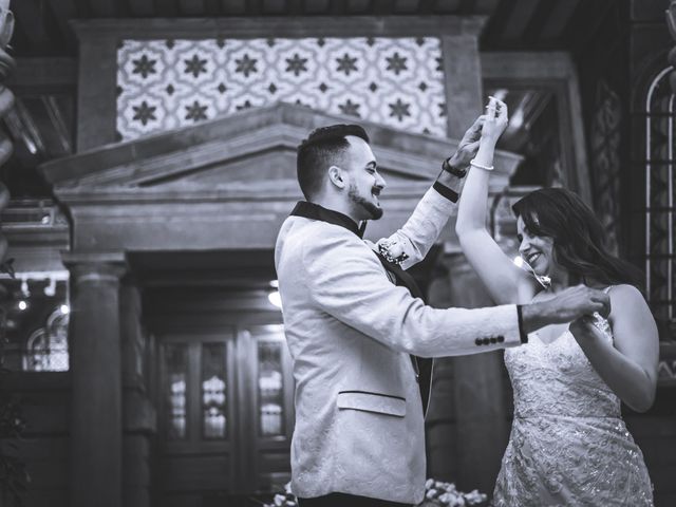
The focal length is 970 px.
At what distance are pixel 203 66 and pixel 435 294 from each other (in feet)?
11.7

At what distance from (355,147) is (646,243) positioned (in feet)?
24.9

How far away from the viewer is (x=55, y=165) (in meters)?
9.22

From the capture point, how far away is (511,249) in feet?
34.2

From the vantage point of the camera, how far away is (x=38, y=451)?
367 inches

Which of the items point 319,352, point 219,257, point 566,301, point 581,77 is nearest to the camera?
point 566,301

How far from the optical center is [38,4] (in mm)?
10336

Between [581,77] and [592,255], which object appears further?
[581,77]

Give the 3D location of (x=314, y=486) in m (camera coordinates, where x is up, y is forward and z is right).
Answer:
(-0.71, 2.95, -0.07)

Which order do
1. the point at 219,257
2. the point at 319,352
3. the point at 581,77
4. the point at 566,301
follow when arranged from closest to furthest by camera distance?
the point at 566,301, the point at 319,352, the point at 219,257, the point at 581,77

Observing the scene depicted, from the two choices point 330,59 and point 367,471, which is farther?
point 330,59

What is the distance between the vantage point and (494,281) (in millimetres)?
3545

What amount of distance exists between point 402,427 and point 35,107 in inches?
510

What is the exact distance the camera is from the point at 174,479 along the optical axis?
1214 centimetres

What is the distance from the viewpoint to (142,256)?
31.1 feet

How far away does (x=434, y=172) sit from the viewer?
31.0 feet

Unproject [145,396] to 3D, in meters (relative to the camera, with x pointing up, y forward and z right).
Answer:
(-1.57, 10.65, -2.12)

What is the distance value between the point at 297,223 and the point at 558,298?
3.42 ft

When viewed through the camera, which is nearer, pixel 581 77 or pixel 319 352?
pixel 319 352

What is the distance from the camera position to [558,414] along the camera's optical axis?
3.35m

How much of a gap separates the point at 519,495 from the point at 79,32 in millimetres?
8627

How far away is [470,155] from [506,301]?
0.56 m

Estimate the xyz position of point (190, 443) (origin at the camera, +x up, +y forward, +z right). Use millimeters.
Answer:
(-2427, 12398, -1886)
